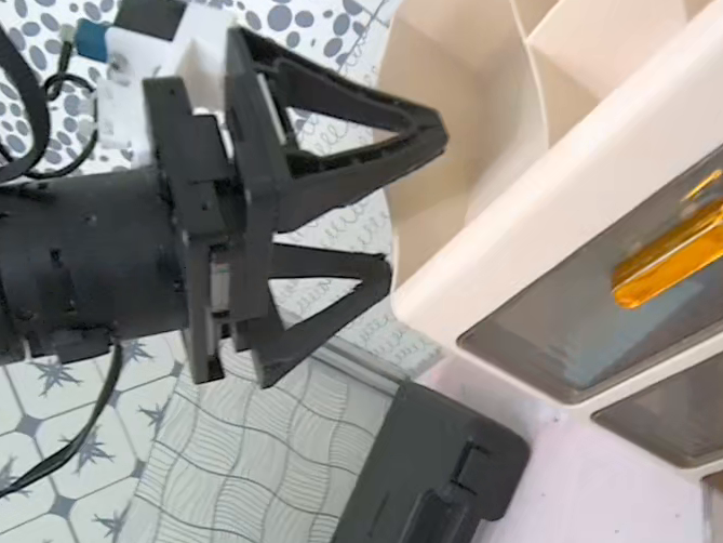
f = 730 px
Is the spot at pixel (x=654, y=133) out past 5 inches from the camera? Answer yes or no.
Yes.
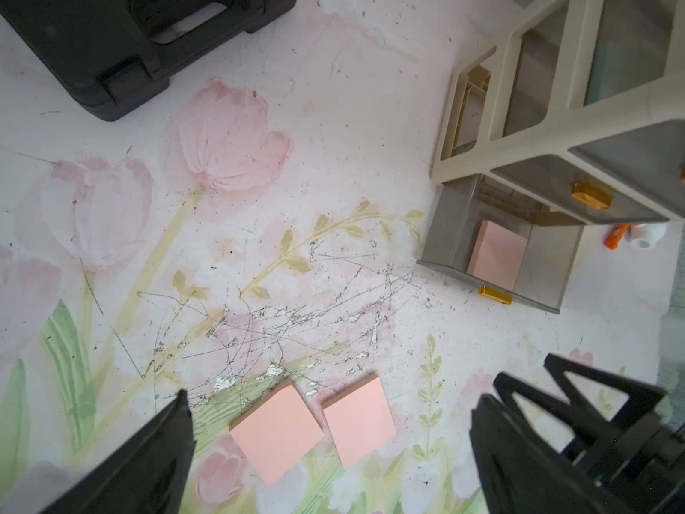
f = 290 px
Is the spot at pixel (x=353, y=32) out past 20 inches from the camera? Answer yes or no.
No.
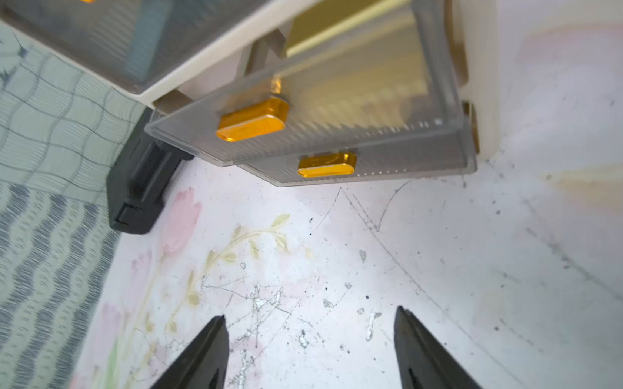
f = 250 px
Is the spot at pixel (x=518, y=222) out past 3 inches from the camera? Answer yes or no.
Yes.
